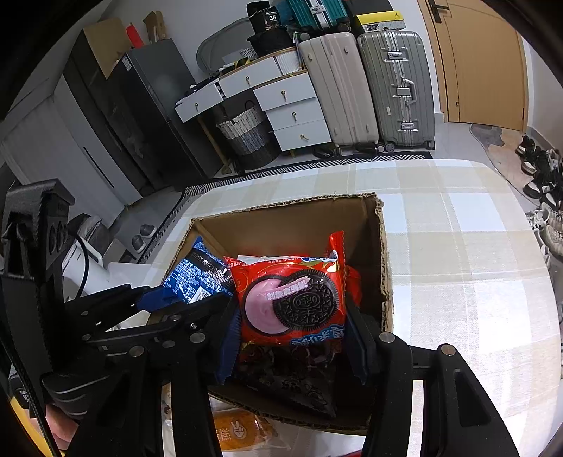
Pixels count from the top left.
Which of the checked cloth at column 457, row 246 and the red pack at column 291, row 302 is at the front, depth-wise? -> The red pack, by the look of it.
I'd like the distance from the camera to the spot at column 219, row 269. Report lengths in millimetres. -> It's roughly 165 mm from the lens.
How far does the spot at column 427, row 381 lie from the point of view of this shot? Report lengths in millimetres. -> The depth is 59 mm.
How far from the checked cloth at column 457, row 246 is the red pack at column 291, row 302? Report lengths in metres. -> Somewhere around 0.239 m.
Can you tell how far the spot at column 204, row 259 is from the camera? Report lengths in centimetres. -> About 17.2 cm.
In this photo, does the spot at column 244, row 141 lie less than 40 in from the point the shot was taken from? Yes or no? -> no
